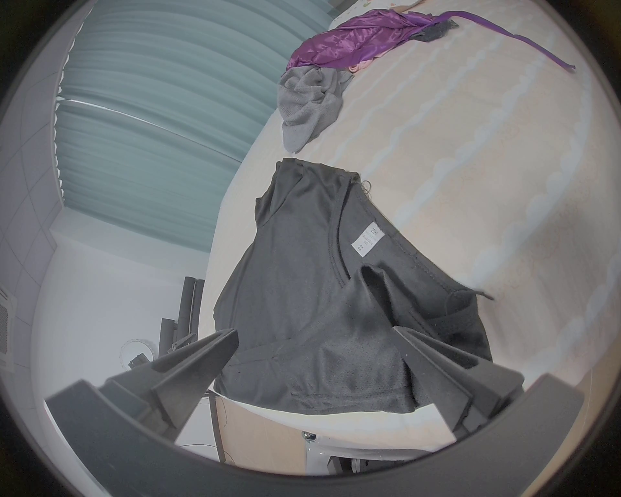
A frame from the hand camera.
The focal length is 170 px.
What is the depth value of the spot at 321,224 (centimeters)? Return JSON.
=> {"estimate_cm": 21.2}
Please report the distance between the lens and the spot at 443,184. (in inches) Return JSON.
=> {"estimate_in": 4.4}
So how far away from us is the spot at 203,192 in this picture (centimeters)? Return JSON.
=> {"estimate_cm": 159.8}
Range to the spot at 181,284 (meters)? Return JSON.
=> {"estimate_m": 2.002}
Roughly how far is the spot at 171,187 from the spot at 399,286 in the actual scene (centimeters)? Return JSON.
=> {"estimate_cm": 215.9}
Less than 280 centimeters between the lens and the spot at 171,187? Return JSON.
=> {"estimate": true}
